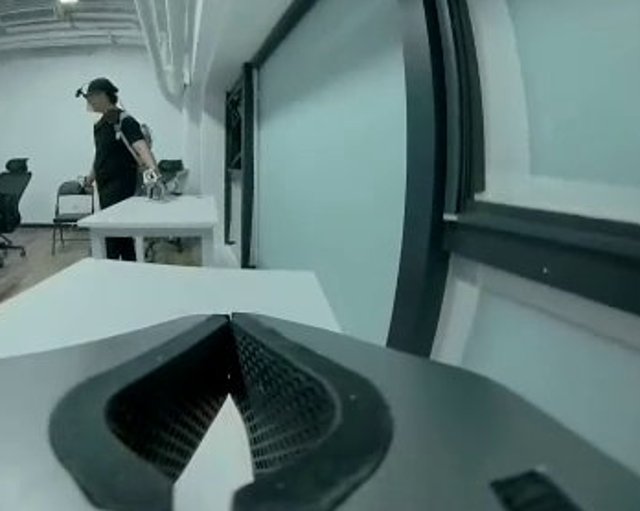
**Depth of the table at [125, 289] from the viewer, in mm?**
473 mm

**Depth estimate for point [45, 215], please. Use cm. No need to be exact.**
251 cm

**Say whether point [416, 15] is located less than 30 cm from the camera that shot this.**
no

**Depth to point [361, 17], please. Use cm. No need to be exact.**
70 cm

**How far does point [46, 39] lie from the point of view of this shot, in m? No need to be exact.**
1.60 m

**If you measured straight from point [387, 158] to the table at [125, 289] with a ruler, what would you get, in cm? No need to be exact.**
73 cm

